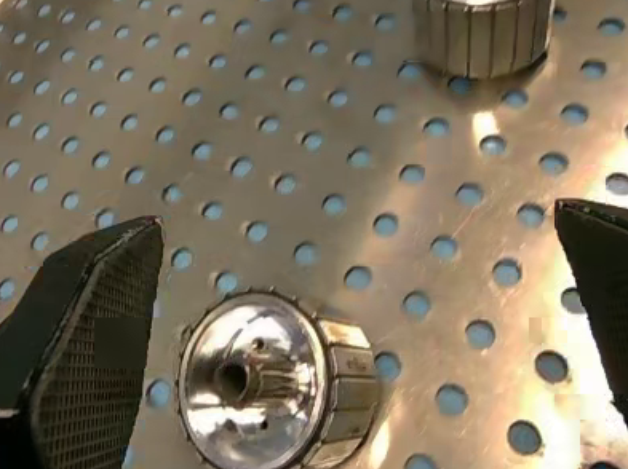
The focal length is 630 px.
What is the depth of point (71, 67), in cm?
23.4
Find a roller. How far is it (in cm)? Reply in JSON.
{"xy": [275, 386], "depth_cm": 12.3}
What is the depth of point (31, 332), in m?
0.067
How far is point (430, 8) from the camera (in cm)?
17.2
